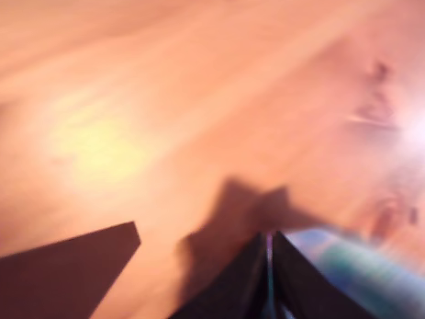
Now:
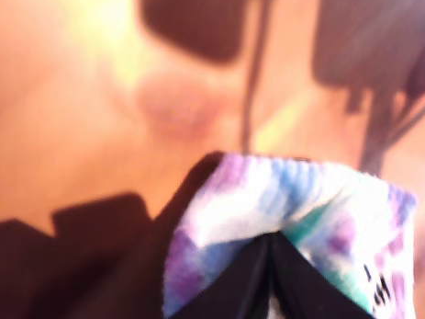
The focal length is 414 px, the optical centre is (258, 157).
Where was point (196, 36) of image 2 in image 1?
[273, 212]
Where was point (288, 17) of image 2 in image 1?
[310, 202]
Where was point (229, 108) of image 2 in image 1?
hidden
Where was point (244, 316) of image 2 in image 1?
on the gripper
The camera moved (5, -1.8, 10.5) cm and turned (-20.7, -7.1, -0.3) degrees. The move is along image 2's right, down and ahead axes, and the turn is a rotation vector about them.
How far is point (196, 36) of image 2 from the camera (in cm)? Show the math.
In image 1: (273, 212)
Lens distortion: small
Corrected for the turn = (273, 212) rotated by (20.7, 7.1, 0.3) degrees = (326, 60)
Shift in x = 326 - 196 = 130 px
Pixels from centre = 326 - 258 = 68 px
Depth = (focal length * move right - pixels from centre * move ahead) / shift = (414 * 5 - 68 * 10.5) / 130 = (2070 - 714) / 130 = 1356 / 130 = 10.4 cm
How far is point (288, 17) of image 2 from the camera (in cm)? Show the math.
In image 1: (310, 202)
Lens distortion: small
Corrected for the turn = (310, 202) rotated by (20.7, 7.1, 0.3) degrees = (366, 49)
Shift in x = 366 - 288 = 78 px
Pixels from centre = 366 - 258 = 108 px
Depth = (focal length * move right - pixels from centre * move ahead) / shift = (414 * 5 - 108 * 10.5) / 78 = (2070 - 1134) / 78 = 936 / 78 = 12.0 cm
